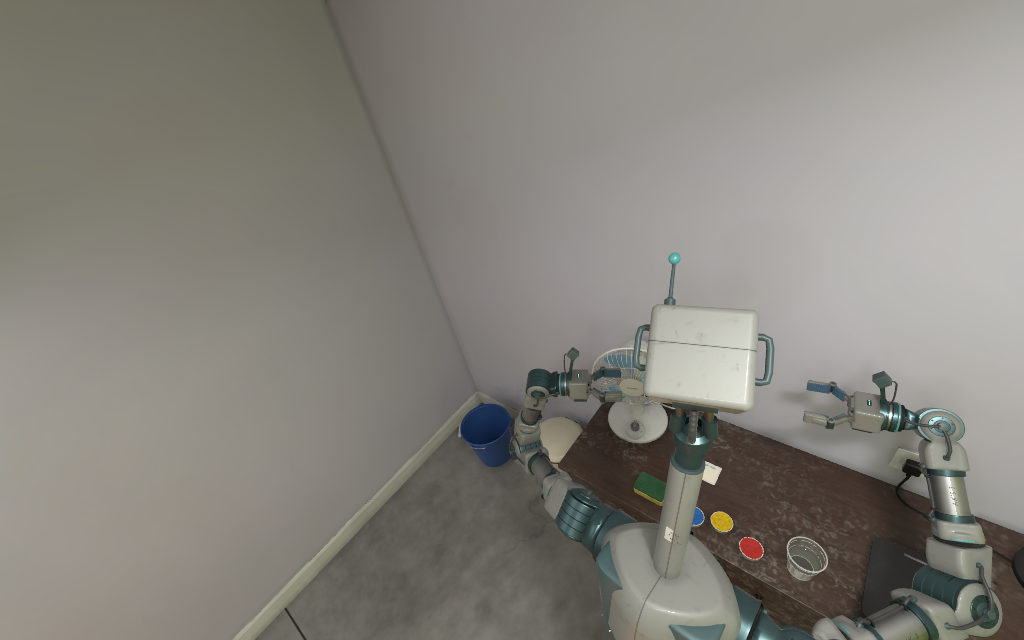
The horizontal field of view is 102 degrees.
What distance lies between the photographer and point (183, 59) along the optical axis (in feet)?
4.024

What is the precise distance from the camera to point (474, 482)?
90.13 inches

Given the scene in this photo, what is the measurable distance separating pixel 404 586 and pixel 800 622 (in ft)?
5.216

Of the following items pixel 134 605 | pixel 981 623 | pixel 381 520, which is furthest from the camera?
pixel 381 520

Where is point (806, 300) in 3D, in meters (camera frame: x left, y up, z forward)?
(-0.734, 0.049, 1.031)

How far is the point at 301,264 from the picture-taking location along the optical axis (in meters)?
1.640

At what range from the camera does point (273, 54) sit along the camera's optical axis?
139.2cm

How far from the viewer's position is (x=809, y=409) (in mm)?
1212

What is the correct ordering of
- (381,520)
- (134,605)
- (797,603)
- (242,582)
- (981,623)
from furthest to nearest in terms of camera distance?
(381,520) > (242,582) > (134,605) > (797,603) > (981,623)

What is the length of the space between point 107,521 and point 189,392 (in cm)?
47.1

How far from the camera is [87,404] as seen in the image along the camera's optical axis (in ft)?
4.141

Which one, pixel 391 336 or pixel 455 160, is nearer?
pixel 455 160

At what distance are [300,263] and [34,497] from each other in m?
1.032

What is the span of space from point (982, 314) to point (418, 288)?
1.922 metres

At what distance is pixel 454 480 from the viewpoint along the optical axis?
2.326 m

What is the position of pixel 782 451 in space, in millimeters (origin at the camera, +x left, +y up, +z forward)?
(-865, -421, 1324)

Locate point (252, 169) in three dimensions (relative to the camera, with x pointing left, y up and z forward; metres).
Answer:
(0.897, 0.520, 1.431)

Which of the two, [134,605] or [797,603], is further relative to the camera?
[134,605]

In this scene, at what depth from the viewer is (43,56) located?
40.60 inches

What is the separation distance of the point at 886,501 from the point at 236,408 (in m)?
2.156

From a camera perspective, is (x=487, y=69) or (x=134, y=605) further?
(x=134, y=605)

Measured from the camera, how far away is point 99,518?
1.357 m

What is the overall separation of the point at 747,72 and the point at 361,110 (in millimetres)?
1403
